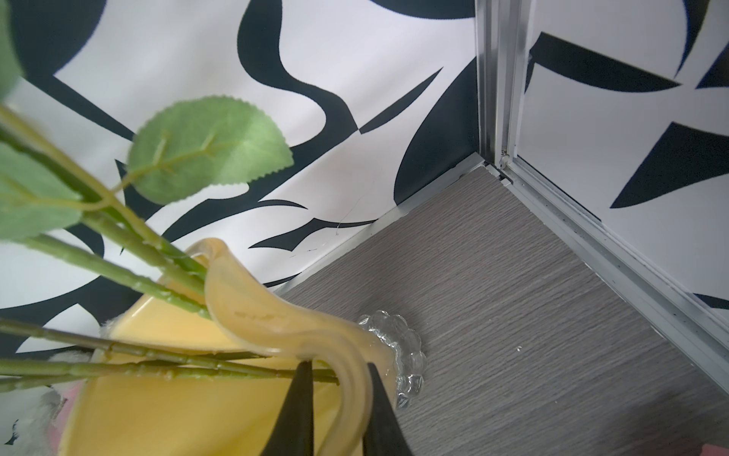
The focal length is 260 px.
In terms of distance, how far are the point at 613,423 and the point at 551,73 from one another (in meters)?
0.283

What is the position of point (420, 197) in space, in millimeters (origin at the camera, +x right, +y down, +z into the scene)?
(100, -44, 365)

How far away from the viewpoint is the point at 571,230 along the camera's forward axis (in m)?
0.284

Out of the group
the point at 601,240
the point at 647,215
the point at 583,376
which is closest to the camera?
the point at 583,376

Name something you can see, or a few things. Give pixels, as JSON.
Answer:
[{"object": "yellow vase", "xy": [158, 394]}]

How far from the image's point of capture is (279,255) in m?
0.361

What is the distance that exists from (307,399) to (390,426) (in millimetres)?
25

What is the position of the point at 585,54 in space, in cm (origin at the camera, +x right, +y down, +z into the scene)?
(19.4, -13.4, 21.0)

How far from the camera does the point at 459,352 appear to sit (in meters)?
0.260

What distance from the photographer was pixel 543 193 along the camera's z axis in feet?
1.035

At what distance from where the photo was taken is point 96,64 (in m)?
0.170

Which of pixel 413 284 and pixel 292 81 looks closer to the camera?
pixel 292 81

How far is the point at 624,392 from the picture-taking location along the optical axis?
7.88 inches

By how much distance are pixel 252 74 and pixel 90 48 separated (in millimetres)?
98

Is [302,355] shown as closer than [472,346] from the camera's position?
Yes

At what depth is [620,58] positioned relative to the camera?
19.0 centimetres

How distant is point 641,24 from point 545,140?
0.133 m

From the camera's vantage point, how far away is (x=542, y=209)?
302mm
